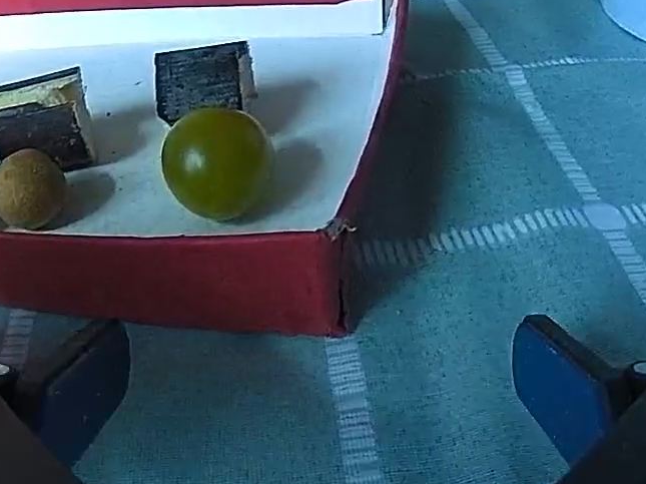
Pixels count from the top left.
- If you stood in front of the camera facing into its lens, which hand would be on the side of the lime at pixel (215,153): left or right?
= right
- If this photo were printed across a two-page spread, which page would the lime be on, left or right?
= left
